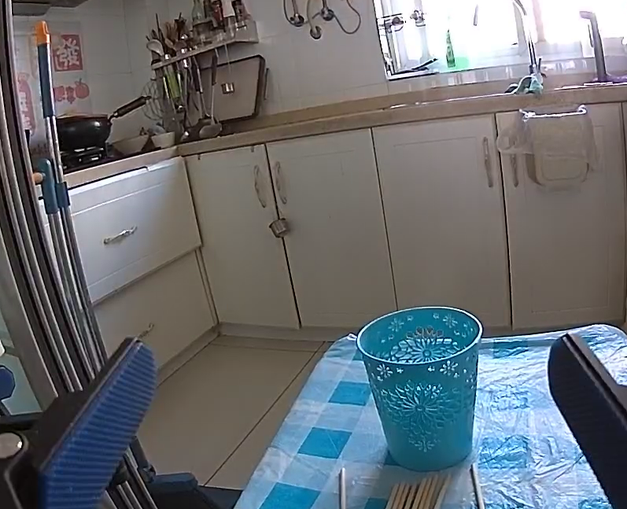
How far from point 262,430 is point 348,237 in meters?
0.655

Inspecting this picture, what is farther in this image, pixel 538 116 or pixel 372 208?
pixel 372 208

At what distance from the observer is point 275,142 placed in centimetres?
152.4

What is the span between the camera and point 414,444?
48.7 cm

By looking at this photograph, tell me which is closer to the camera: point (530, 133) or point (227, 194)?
point (530, 133)

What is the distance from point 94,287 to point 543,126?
4.232ft

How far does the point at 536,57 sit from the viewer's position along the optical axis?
1507 millimetres

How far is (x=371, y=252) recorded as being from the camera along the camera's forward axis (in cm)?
152.1

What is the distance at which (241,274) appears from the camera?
175.9cm

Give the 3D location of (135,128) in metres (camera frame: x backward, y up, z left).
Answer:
(-2.143, 0.580, 0.857)

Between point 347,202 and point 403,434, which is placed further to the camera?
point 347,202

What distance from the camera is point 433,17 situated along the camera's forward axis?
1.732 meters

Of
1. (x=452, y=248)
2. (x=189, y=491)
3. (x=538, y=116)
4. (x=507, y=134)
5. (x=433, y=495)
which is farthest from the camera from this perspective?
(x=452, y=248)

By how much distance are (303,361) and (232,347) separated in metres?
0.331

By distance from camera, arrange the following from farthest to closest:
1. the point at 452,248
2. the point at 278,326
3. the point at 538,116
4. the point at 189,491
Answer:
the point at 278,326 → the point at 452,248 → the point at 538,116 → the point at 189,491

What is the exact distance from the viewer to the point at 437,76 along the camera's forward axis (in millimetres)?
1771

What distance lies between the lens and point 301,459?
1.834ft

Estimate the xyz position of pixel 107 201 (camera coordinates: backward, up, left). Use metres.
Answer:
(-1.348, 0.145, 0.618)

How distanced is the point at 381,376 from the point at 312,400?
0.766ft

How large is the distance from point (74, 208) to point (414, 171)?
0.984m

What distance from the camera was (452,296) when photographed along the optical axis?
1461mm

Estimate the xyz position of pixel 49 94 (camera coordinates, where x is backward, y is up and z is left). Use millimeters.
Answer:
(-649, 239, 420)

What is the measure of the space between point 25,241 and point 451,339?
1.707ft
